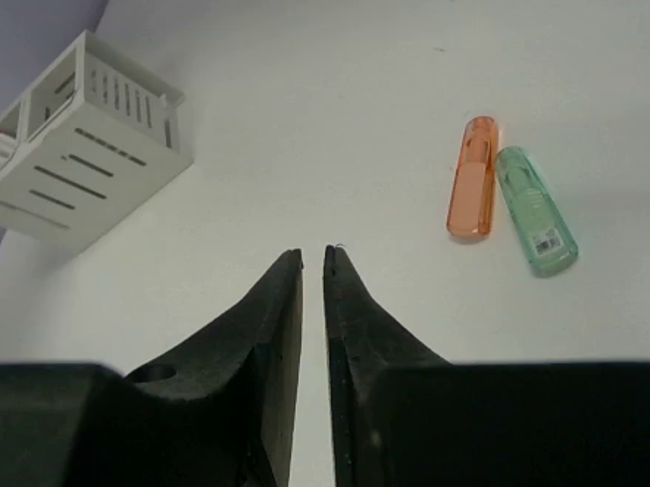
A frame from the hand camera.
lateral offset of the mint-green marker seen at (x=547, y=243) from the gripper fingers? Answer: 123 mm right, roughly.
whats the distance gripper tips -> the white organiser box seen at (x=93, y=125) Answer: The gap is 440 mm.
Question for the scene: gripper goes 400 mm ahead in its facing direction — is the orange marker seen at (x=472, y=194) still beyond it? Answer: nope
